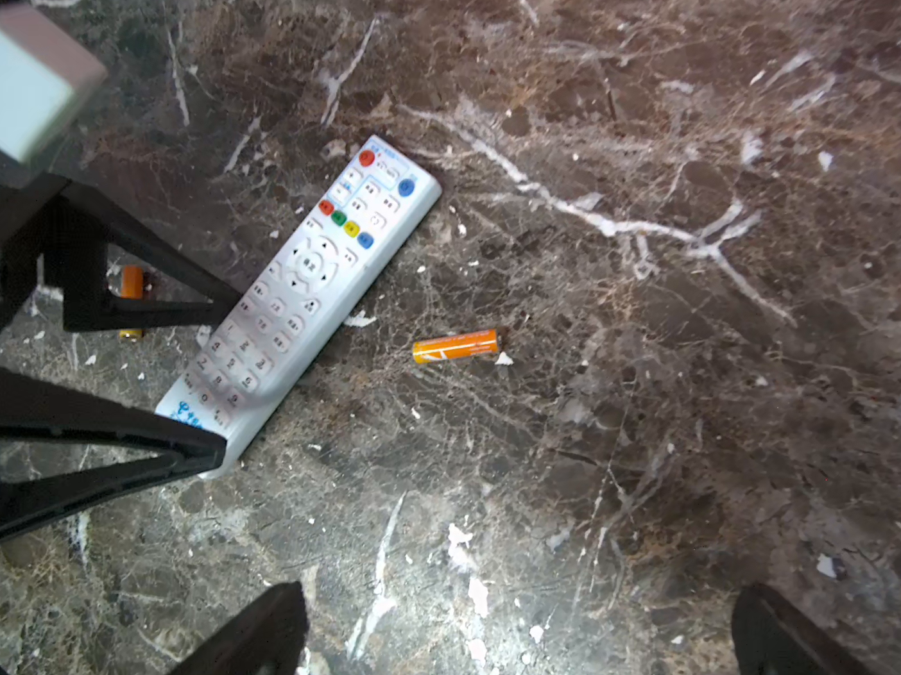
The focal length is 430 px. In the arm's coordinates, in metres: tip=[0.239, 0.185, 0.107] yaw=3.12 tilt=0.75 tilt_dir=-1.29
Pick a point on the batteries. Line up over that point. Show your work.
Batteries: pixel (455, 348)
Spot straight below the gripper: (571, 542)
Error right in the picture ≈ -0.050 m
Error up in the picture ≈ 0.081 m
Picture right, in the arm's axes = (cos(yaw), sin(yaw)) = (cos(3.12), sin(3.12)) = (-1.000, 0.022)
Picture up, in the arm's axes = (-sin(yaw), cos(yaw)) = (-0.022, -1.000)
Move = error right × picture right + error up × picture up = -0.050 × (-1.000, 0.022) + 0.081 × (-0.022, -1.000) = (0.048, -0.082) m
New position = tip + move = (0.239, 0.185) + (0.048, -0.082) = (0.287, 0.103) m
Distance to move = √(0.048² + (-0.082)²) = 0.095 m
Lined up before moving (within 0.02 m)? 0.095 ≥ 0.02, so no
